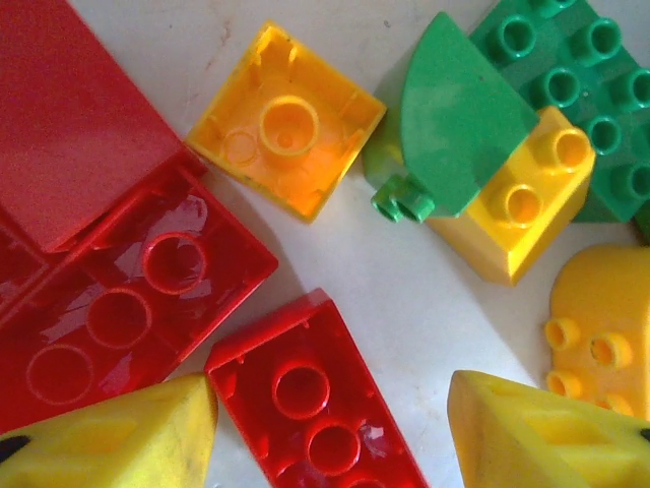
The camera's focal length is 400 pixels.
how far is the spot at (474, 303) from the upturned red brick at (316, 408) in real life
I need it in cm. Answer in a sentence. That's roughly 5.8 cm.
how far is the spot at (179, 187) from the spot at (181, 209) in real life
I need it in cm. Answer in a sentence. That's roughly 0.6 cm.
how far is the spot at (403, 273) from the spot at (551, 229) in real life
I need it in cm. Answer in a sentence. That's roughly 4.0 cm.
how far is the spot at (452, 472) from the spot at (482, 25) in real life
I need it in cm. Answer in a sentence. That's roughly 12.4 cm.
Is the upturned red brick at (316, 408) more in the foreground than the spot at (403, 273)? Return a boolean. true
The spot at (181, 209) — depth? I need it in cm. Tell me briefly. Close to 8.9 cm.
